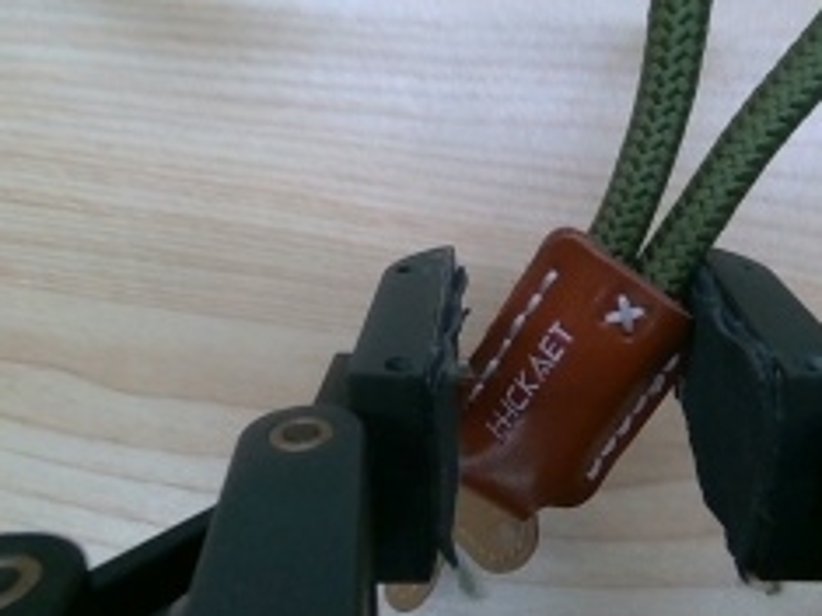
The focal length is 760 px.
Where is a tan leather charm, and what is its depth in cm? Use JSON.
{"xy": [575, 362], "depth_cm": 9.0}
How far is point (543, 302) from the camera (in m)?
0.090
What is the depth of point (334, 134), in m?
0.161
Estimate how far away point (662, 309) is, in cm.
8.8
